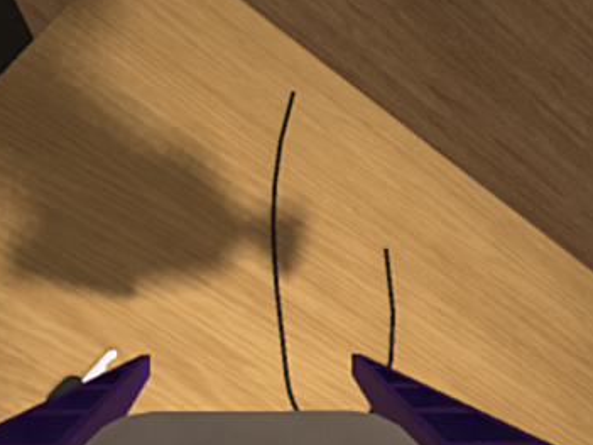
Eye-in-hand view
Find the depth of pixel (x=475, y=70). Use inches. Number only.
72.5
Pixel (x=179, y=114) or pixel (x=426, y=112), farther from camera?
pixel (x=426, y=112)
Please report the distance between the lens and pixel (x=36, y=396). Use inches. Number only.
7.5
